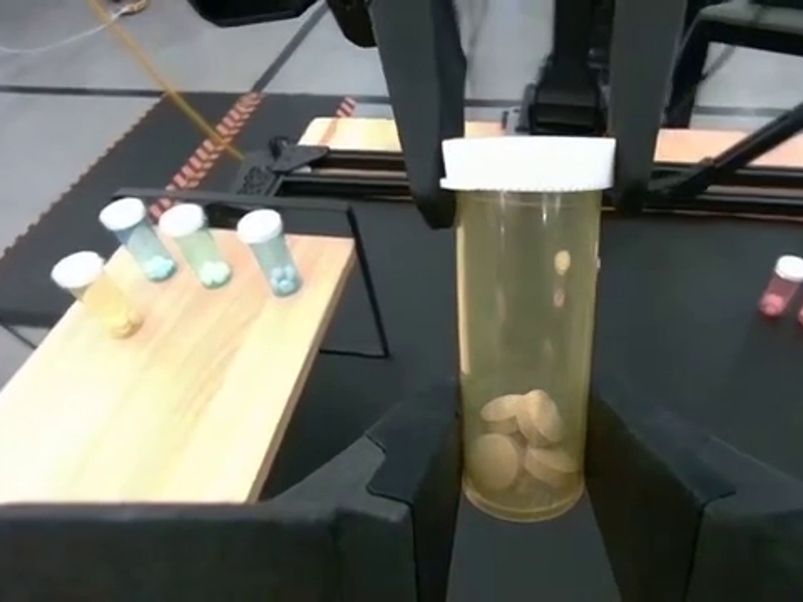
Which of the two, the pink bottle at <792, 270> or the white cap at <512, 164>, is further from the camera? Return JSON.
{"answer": "pink bottle"}
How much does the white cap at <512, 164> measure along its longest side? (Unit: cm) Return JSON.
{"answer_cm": 2.5}
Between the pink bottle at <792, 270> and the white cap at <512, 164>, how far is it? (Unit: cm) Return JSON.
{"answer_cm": 51.0}
